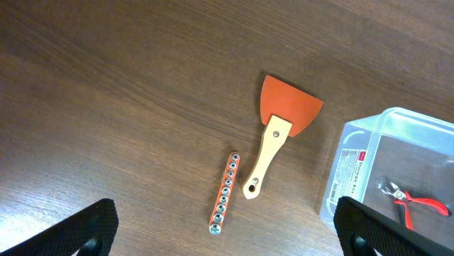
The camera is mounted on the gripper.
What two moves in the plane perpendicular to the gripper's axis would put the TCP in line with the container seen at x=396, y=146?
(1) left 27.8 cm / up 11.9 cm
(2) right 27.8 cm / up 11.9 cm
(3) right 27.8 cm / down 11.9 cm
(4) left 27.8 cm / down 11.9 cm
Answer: 3
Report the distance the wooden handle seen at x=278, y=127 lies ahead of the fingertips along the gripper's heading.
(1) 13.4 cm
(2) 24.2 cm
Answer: 2
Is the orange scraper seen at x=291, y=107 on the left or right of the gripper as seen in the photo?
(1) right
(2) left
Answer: 1
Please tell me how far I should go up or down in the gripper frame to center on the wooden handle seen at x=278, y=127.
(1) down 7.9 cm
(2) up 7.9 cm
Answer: 1
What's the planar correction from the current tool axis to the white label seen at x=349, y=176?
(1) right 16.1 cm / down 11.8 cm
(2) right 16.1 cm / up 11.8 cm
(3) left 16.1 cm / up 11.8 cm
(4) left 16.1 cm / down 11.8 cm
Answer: 1
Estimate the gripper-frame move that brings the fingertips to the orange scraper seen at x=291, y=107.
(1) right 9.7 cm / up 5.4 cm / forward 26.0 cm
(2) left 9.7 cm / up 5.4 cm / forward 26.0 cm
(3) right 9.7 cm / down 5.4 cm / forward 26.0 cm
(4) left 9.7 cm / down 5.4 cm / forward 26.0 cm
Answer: 3
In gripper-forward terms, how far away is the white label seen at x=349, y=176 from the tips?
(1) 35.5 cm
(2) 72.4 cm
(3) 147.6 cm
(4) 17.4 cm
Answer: 4
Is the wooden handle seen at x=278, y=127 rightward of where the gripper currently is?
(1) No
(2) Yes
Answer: 2
